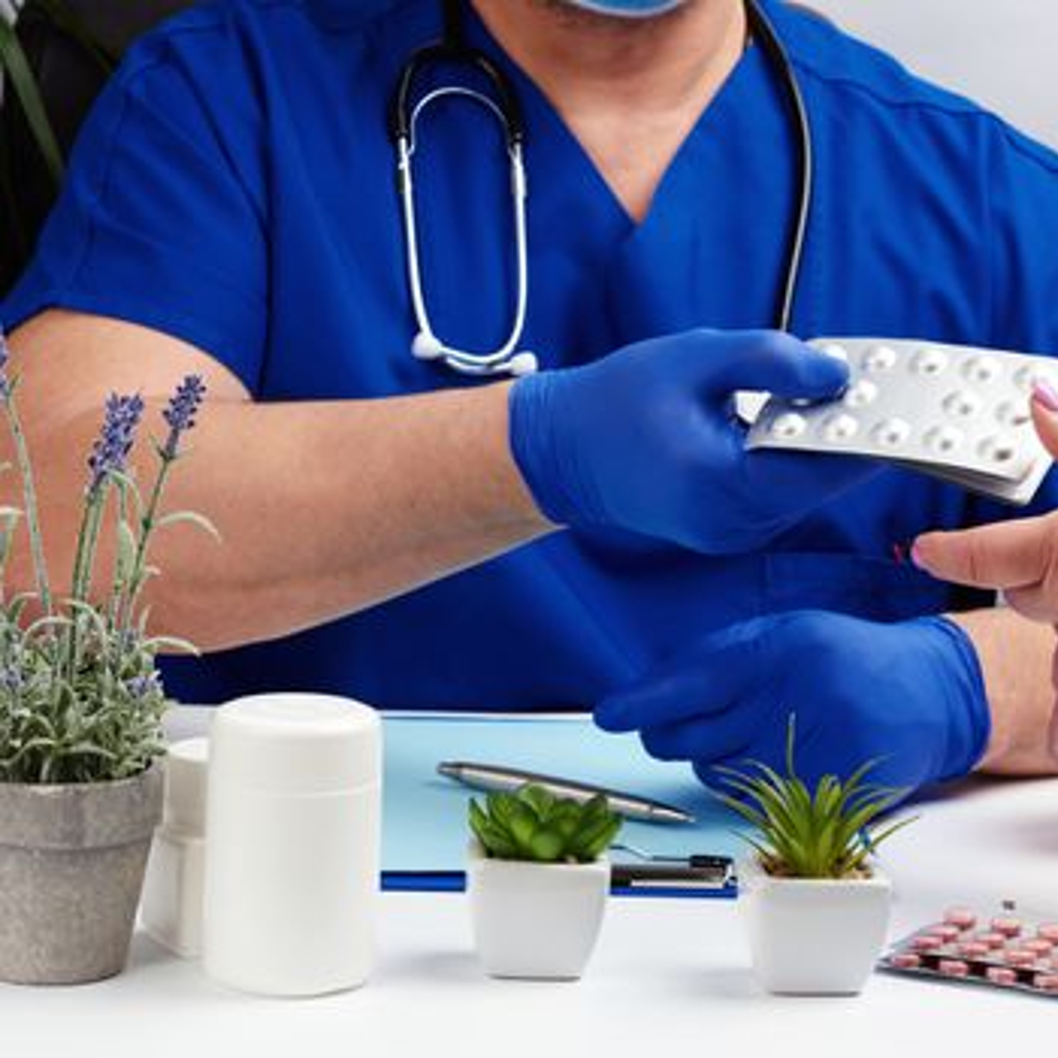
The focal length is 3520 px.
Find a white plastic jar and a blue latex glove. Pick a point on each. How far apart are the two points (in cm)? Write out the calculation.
White plastic jar: pixel (291, 844), depth ≈ 128.8 cm
Blue latex glove: pixel (823, 699), depth ≈ 159.1 cm
Gap in the image plane ≈ 20.9 cm
Depth gap = 159.1 - 128.8 = 30.3 cm
Total distance = √(gap in the image plane² + depth gap²) = √(20.9² + 30.3²) = 36.8 cm
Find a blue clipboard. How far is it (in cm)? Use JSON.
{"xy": [539, 751], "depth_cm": 169.3}
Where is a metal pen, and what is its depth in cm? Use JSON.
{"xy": [563, 790], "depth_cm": 153.3}
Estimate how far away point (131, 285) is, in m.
1.828
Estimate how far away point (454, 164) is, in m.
1.899
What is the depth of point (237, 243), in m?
1.855
